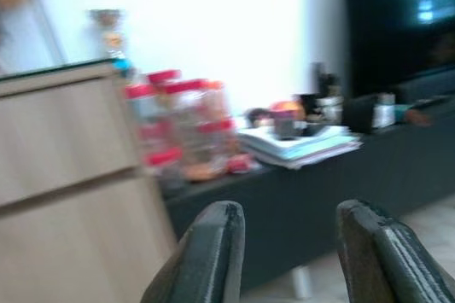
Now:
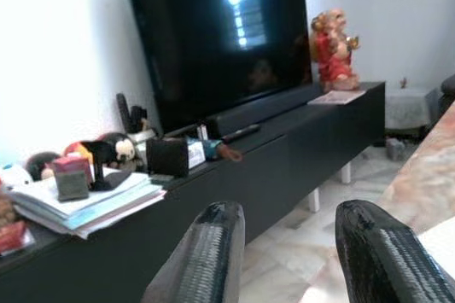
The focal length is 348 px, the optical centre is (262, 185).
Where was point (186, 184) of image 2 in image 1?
[376, 141]
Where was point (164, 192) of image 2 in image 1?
[359, 143]
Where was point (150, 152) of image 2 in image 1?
[345, 110]
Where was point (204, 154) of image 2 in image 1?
[394, 117]
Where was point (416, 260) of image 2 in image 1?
on the gripper
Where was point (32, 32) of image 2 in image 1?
[262, 10]
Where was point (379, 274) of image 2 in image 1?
on the gripper
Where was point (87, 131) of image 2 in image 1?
[288, 93]
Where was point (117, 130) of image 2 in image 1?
[310, 94]
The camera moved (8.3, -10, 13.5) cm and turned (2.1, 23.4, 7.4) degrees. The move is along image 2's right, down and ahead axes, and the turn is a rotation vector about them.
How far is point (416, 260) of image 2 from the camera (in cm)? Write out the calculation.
Match in image 1: it moves with the camera, so can't triangulate
Depth by eye ≈ 6.5 cm
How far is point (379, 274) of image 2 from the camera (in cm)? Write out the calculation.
Match in image 1: it moves with the camera, so can't triangulate
Depth by eye ≈ 6.6 cm
